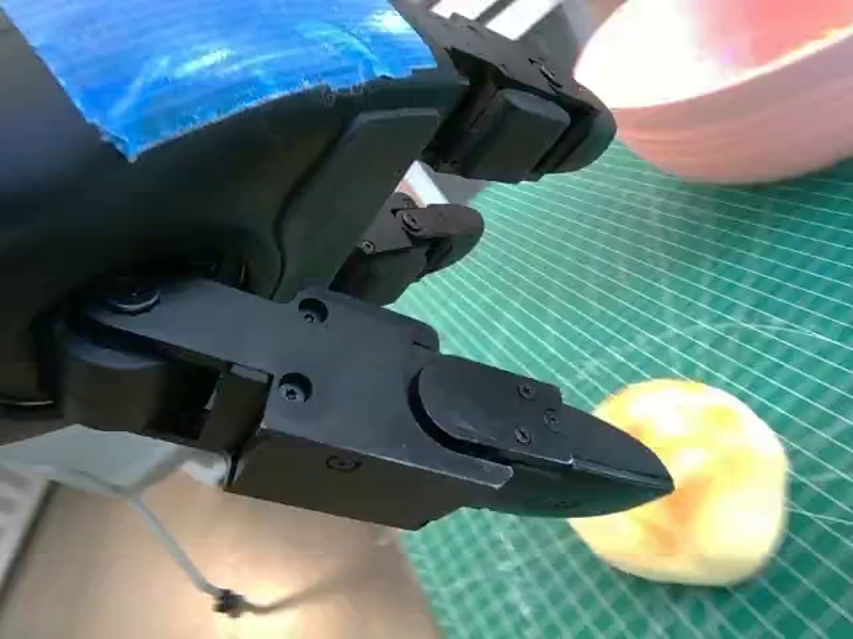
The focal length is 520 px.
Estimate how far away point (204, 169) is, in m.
0.056
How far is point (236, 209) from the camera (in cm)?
6.3
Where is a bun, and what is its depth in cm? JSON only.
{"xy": [699, 501], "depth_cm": 16.4}
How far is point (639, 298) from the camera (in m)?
0.293
